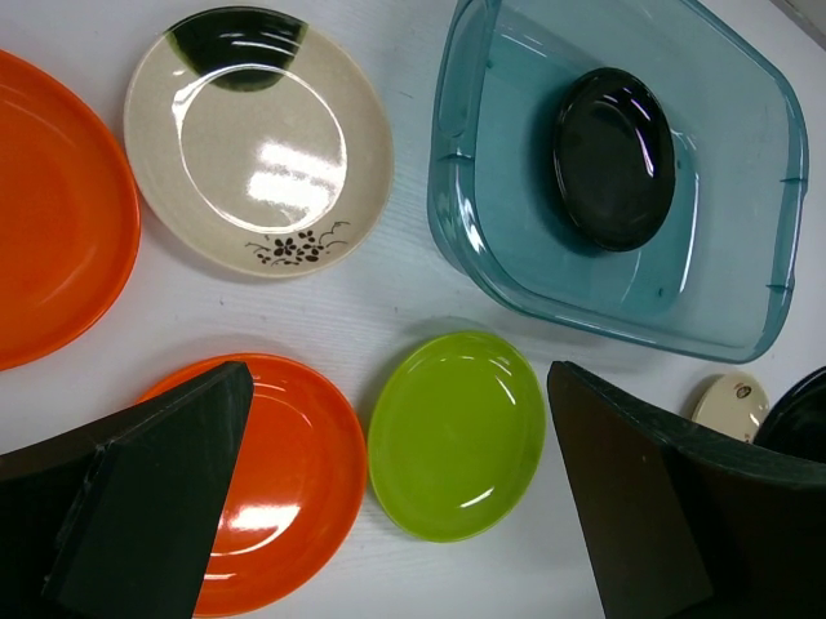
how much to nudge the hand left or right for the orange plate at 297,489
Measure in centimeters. 7 cm to the left
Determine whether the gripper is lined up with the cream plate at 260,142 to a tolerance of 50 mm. nope
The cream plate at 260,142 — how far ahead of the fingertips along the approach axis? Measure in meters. 0.18 m
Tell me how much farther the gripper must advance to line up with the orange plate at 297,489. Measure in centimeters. 3 cm
